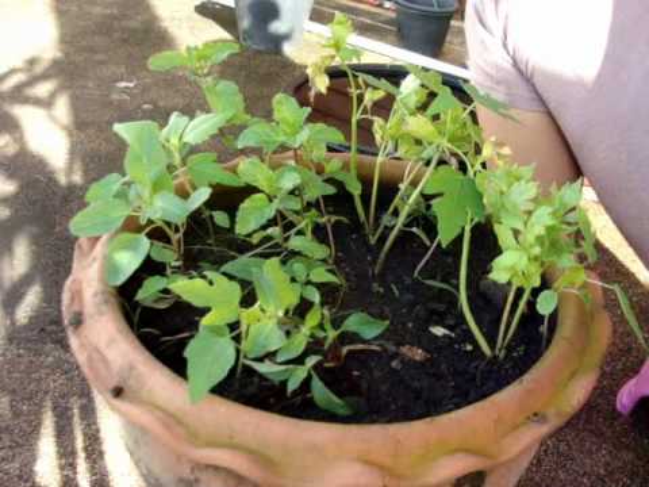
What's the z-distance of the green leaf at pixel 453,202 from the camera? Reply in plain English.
About 918 millimetres from the camera.
